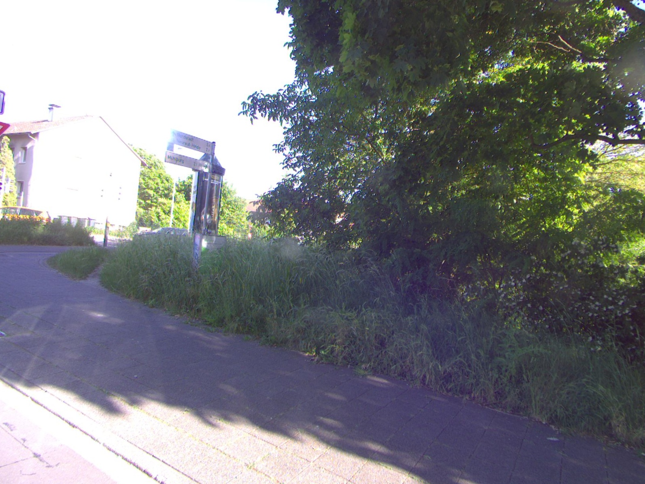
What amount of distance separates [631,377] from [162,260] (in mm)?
7663

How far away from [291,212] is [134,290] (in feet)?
16.0

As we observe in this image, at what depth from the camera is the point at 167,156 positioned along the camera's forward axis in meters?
7.40

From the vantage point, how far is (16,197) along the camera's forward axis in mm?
29561

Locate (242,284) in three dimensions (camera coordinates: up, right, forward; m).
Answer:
(-0.71, -1.39, 6.91)

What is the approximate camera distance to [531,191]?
43.0 ft

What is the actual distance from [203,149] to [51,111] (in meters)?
39.8

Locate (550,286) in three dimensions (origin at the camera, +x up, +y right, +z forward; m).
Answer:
(-0.73, 3.86, 6.59)

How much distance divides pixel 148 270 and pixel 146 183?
59.4m

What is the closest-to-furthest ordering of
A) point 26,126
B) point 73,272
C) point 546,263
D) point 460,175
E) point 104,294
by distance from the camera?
point 460,175 < point 546,263 < point 104,294 < point 73,272 < point 26,126

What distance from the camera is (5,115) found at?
36.3 feet

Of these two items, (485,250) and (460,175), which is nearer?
(460,175)

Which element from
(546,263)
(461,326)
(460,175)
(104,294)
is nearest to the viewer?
(461,326)

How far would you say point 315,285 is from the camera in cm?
722

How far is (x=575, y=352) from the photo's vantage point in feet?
16.1

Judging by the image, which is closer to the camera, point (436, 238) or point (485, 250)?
point (485, 250)

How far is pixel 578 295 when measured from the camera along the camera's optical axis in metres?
6.26

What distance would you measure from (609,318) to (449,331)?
290 cm

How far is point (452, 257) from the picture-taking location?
7061 mm

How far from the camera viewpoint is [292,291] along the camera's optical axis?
6475 millimetres

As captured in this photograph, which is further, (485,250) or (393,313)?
(485,250)

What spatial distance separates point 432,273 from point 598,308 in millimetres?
3131

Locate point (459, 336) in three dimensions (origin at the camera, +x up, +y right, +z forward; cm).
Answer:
(-127, 190, 541)
